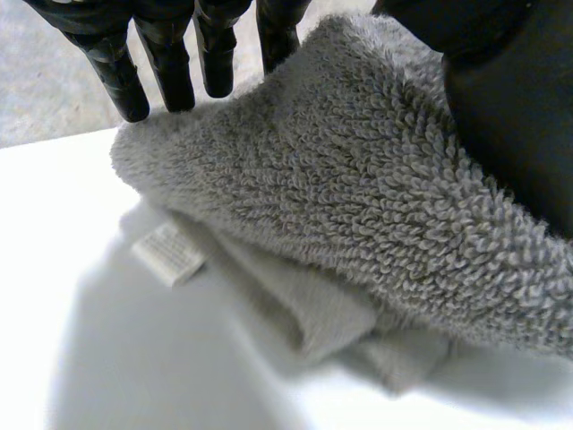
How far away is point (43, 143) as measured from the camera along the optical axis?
47.3cm

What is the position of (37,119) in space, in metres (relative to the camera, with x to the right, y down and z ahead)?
(-0.352, -0.138, 0.489)

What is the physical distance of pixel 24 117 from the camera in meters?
0.481

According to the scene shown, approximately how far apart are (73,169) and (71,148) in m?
0.106

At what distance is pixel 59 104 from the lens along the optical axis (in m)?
0.498

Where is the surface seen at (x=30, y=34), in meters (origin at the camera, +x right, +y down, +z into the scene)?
(-0.338, -0.242, 0.459)

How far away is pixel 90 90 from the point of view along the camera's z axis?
0.515 metres

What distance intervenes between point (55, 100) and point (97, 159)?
0.603 ft

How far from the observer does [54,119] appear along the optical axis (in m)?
0.500

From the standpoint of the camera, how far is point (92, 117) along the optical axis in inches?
20.74

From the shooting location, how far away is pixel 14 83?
1.524 ft

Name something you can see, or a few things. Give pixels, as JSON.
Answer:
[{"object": "towel", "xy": [358, 179]}, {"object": "white label", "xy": [168, 255]}]

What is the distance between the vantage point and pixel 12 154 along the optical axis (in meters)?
0.436
